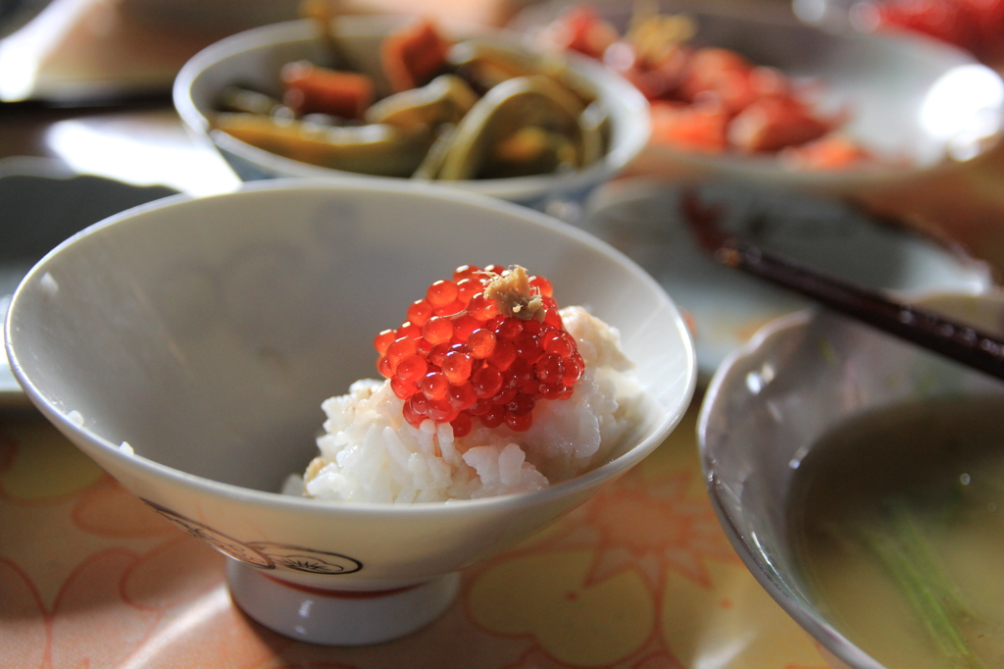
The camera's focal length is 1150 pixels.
Would the footed bowl base located at 339,608 be farther from the viewpoint than the blurred white plate located at 770,229?
1) Yes 2) No
-> 2
In this photo, does the cooked white rice located at 479,454 lie less than 80 millimeters from the point the shot was taken from?
1) Yes 2) No
-> 2
Tell me which of the white bowl rim located at 356,505 and the bowl with pickled vegetable located at 411,108 sits nearer to the lens.
1) the white bowl rim 2) the bowl with pickled vegetable
-> 1
Depth of the point at 158,51 from the viewer?
1) 271 millimeters 2) 419 millimeters
-> 2
how far away is the point at 836,471 from the camera in this shot
1) 1022 millimeters 2) 232 millimeters 3) 487 millimeters
-> 2
